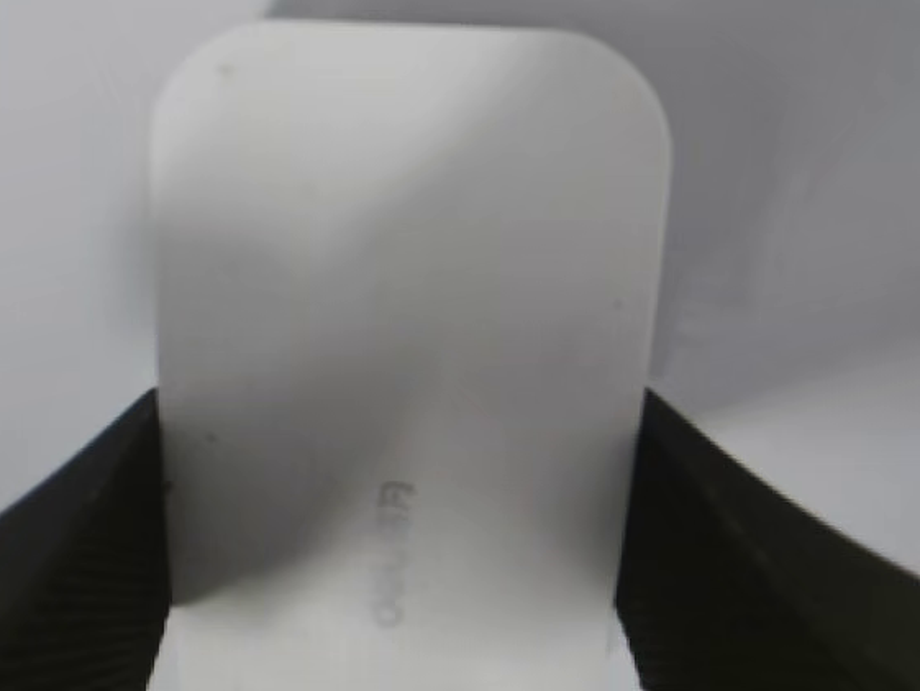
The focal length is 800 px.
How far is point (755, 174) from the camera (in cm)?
13.2
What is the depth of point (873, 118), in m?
0.13
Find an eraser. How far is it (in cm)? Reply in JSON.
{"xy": [405, 314], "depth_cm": 9.8}
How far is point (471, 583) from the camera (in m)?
0.10
